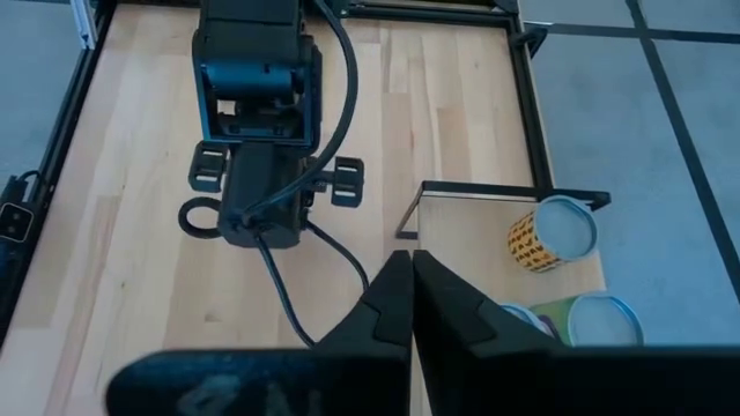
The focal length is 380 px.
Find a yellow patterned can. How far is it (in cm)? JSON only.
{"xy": [553, 236], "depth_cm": 34.6}
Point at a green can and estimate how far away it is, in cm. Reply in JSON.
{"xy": [590, 319], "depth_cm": 29.4}
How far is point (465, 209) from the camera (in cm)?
40.5
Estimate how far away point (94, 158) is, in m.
0.552
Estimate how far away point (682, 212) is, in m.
1.578
